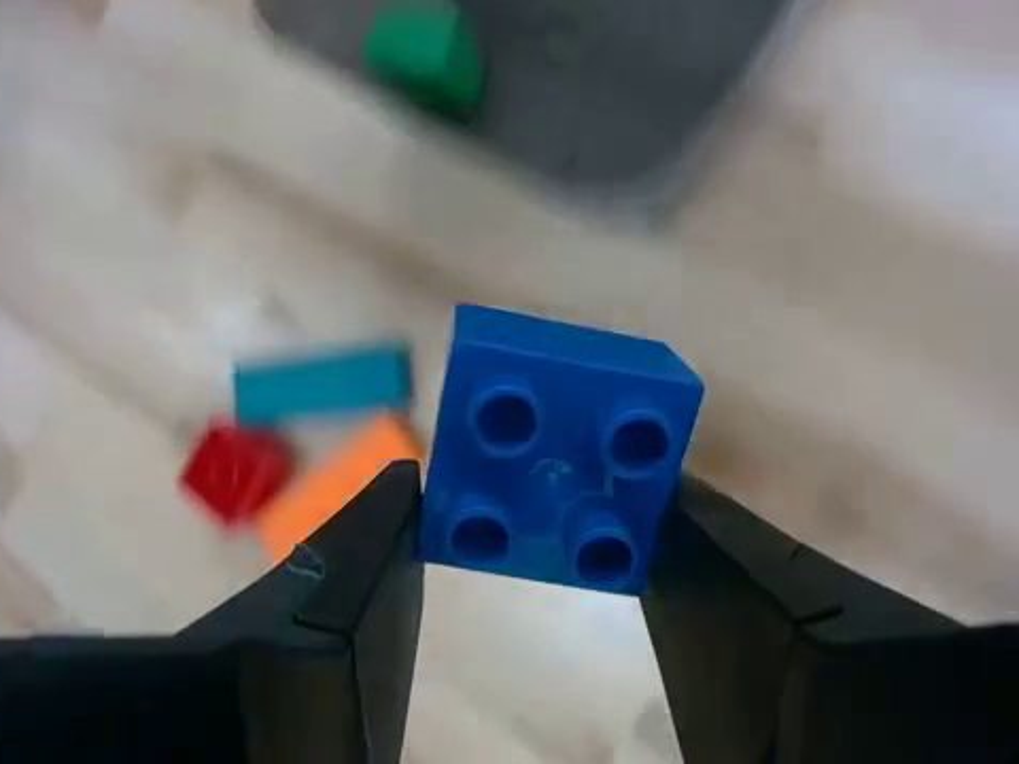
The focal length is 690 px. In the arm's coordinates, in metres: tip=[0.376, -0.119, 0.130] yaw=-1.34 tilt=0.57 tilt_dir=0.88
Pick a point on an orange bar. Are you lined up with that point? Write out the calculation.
Orange bar: at (315, 497)
Going straight down, the gripper lands at: (542, 497)
Gap right in the image ≈ -0.122 m
Gap up in the image ≈ -0.013 m
Image right, in the arm's axes = (cos(yaw), sin(yaw)) = (cos(-1.34), sin(-1.34)) = (0.229, -0.973)
Image up, in the arm's axes = (-sin(yaw), cos(yaw)) = (0.973, 0.229)
Move = gap right × image right + gap up × image up = -0.122 × (0.229, -0.973) + (-0.013) × (0.973, 0.229) = (-0.041, 0.116) m
Target = tip + move = (0.376, -0.119) + (-0.041, 0.116) = (0.335, -0.003) m
Distance to move = √((-0.041)² + 0.116²) = 0.123 m
Lined up (within 0.02 m)? 0.123 ≥ 0.02, so no
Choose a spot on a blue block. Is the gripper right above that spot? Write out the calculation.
Blue block: at (570, 400)
Going straight down, the gripper lands at: (542, 497)
Gap right in the image ≈ 0.010 m
Gap up in the image ≈ 0.014 m
Image right, in the arm's axes = (cos(yaw), sin(yaw)) = (cos(-1.34), sin(-1.34)) = (0.229, -0.973)
Image up, in the arm's axes = (-sin(yaw), cos(yaw)) = (0.973, 0.229)
Move = gap right × image right + gap up × image up = 0.010 × (0.229, -0.973) + 0.014 × (0.973, 0.229) = (0.016, -0.007) m
Target = tip + move = (0.376, -0.119) + (0.016, -0.007) = (0.392, -0.126) m
Distance to move = √(0.016² + (-0.007)²) = 0.017 m
Lined up (within 0.02 m)? 0.017 < 0.02, so yes
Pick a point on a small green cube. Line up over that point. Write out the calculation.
Small green cube: at (423, 60)
Going straight down, the gripper lands at: (542, 497)
Gap right in the image ≈ -0.067 m
Gap up in the image ≈ 0.135 m
Image right, in the arm's axes = (cos(yaw), sin(yaw)) = (cos(-1.34), sin(-1.34)) = (0.229, -0.973)
Image up, in the arm's axes = (-sin(yaw), cos(yaw)) = (0.973, 0.229)
Move = gap right × image right + gap up × image up = -0.067 × (0.229, -0.973) + 0.135 × (0.973, 0.229) = (0.116, 0.096) m
Target = tip + move = (0.376, -0.119) + (0.116, 0.096) = (0.492, -0.023) m
Distance to move = √(0.116² + 0.096²) = 0.151 m
Lined up before the move (within 0.02 m)? 0.151 ≥ 0.02, so no
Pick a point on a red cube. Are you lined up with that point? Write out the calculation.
Red cube: at (238, 465)
Going straight down, the gripper lands at: (542, 497)
Gap right in the image ≈ -0.154 m
Gap up in the image ≈ -0.002 m
Image right, in the arm's axes = (cos(yaw), sin(yaw)) = (cos(-1.34), sin(-1.34)) = (0.229, -0.973)
Image up, in the arm's axes = (-sin(yaw), cos(yaw)) = (0.973, 0.229)
Move = gap right × image right + gap up × image up = -0.154 × (0.229, -0.973) + (-0.002) × (0.973, 0.229) = (-0.037, 0.149) m
Target = tip + move = (0.376, -0.119) + (-0.037, 0.149) = (0.339, 0.030) m
Distance to move = √((-0.037)² + 0.149²) = 0.154 m
Lined up (within 0.02 m)? 0.154 ≥ 0.02, so no
